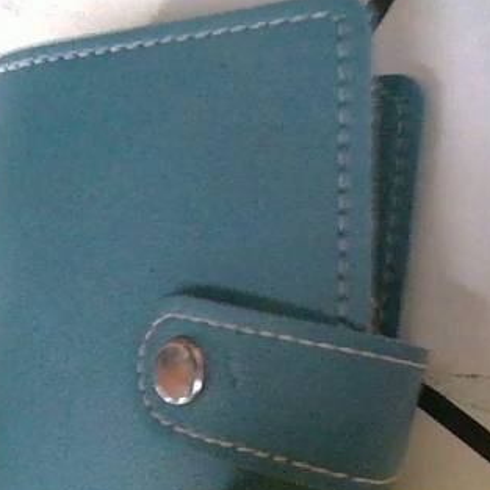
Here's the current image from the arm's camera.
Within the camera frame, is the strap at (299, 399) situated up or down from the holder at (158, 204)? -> down
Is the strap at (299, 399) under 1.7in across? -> Yep
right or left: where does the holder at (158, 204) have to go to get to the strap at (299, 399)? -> right
